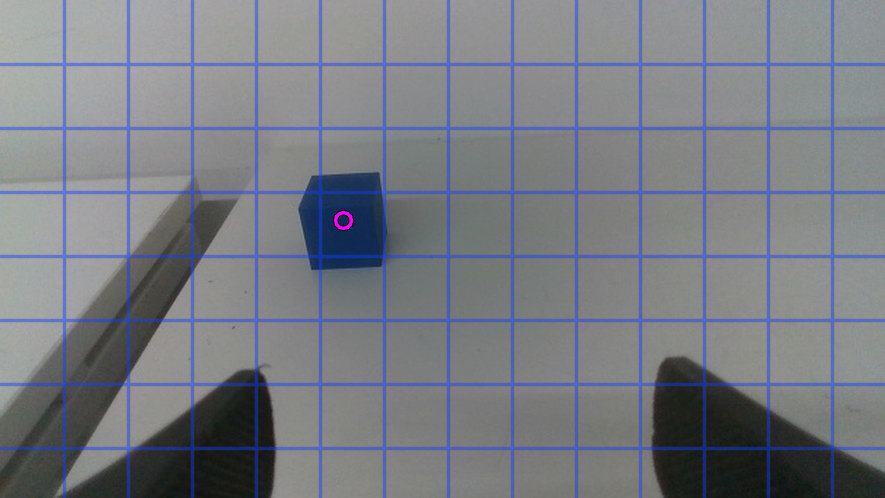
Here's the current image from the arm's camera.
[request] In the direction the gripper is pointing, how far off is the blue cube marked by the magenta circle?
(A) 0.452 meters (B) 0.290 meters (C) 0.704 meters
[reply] (B) 0.290 meters
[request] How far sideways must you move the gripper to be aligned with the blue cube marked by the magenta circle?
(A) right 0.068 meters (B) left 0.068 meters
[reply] (B) left 0.068 meters
